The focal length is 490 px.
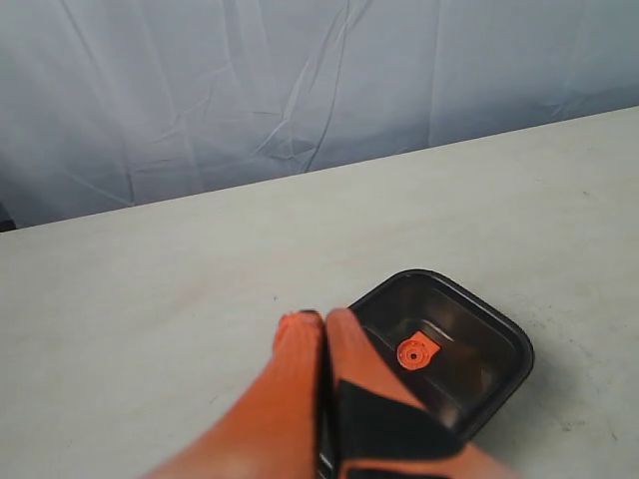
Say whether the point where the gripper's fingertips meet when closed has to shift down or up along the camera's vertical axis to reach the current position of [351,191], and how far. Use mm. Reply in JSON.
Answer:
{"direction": "up", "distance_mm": 71}

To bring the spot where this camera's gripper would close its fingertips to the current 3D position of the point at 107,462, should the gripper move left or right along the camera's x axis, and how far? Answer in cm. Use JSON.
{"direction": "left", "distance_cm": 19.2}

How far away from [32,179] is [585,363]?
0.764 m

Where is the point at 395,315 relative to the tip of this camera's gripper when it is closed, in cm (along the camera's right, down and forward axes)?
(7.9, 7.0, 39.1)

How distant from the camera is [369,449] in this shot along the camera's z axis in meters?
0.064

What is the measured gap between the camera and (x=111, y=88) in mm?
678

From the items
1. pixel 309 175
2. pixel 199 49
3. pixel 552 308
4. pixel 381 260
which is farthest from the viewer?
pixel 309 175

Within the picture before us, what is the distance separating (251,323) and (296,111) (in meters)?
0.358

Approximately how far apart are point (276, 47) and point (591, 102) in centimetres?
59.4

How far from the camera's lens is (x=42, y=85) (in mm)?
656

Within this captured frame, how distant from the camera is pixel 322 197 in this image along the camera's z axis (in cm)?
71.8

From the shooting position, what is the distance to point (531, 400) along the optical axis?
1.543ft

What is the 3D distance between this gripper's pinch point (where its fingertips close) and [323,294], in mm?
465

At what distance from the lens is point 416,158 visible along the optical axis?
78.1 cm

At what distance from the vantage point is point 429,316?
0.527 metres

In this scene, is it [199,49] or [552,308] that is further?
[199,49]

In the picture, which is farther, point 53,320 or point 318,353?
point 53,320

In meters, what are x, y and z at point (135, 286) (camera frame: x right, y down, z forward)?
(-0.223, 0.085, 0.603)

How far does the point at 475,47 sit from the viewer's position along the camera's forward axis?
772mm

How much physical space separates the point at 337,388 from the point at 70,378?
0.522 m

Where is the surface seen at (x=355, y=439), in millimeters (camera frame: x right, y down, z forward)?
(5, 30, 67)

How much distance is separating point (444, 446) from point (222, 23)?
2.205 feet

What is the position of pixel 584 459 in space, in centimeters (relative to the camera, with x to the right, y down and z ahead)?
(23.0, 20.9, 42.8)

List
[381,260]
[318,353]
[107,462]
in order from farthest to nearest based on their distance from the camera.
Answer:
1. [381,260]
2. [107,462]
3. [318,353]

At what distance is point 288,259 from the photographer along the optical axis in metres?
0.626

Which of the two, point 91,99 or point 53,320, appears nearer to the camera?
point 53,320

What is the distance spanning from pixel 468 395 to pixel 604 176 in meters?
0.466
